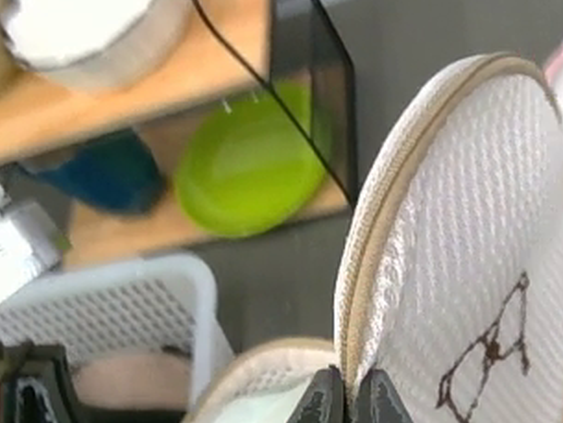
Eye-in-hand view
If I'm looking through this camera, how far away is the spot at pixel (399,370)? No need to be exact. 142 mm.
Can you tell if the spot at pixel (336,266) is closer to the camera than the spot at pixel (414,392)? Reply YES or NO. NO.
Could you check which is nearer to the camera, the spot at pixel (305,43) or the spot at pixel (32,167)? The spot at pixel (32,167).
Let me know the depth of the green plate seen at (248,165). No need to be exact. 648 mm.
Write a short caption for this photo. A gripper holds the edge of a white mesh item near a wooden shelf and a plastic basket.
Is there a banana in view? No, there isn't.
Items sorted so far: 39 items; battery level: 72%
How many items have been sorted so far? 39 items
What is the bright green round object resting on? It is on a wooden shelf.
